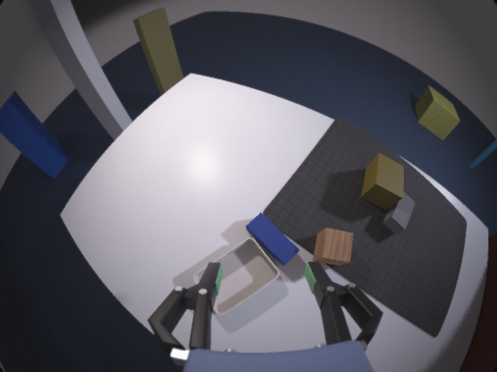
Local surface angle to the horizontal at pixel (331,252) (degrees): 0
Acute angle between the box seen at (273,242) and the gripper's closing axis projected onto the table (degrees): 47
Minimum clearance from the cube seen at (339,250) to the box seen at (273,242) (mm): 26
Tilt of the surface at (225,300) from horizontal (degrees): 0
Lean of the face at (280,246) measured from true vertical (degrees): 90
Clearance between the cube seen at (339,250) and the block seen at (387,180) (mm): 87
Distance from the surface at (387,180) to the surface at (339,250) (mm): 143
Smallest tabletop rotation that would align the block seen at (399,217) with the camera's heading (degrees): 48
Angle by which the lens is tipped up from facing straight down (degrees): 27
